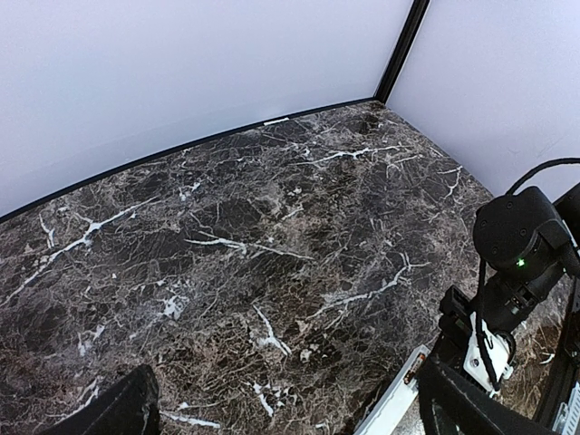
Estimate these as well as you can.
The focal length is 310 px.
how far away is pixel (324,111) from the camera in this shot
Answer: I'd estimate 67.7 cm.
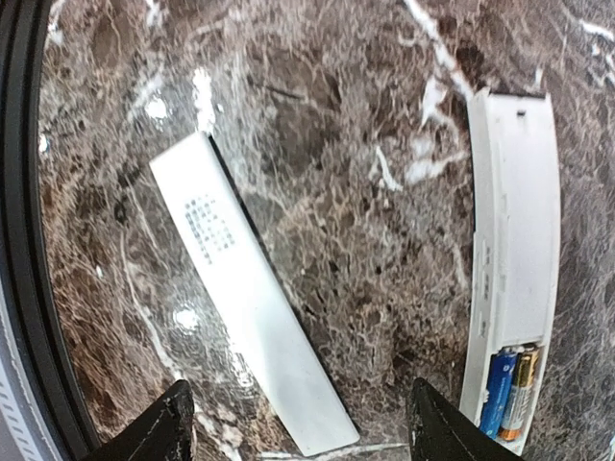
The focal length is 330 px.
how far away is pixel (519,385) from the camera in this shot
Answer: I'd estimate 9.7 cm.
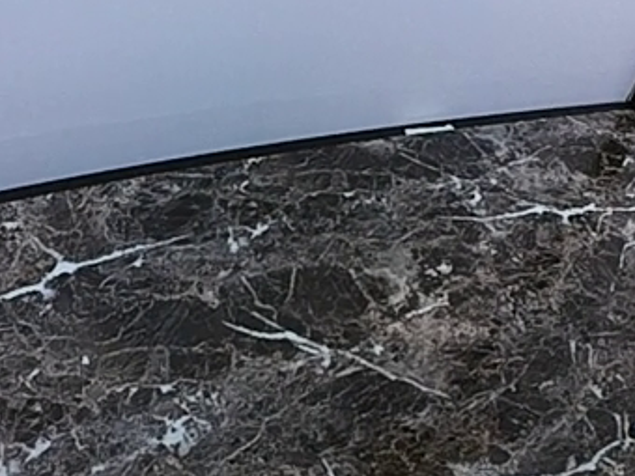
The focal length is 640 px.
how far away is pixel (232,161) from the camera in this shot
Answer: I'd estimate 57.9 cm.
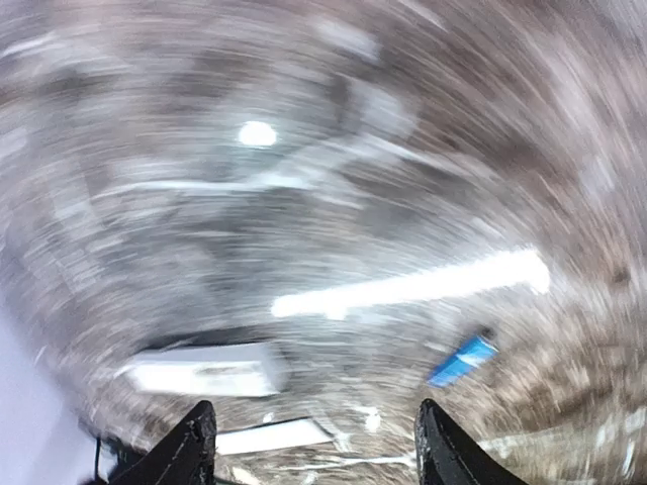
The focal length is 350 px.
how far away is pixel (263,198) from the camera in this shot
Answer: I'd estimate 16.2 cm.
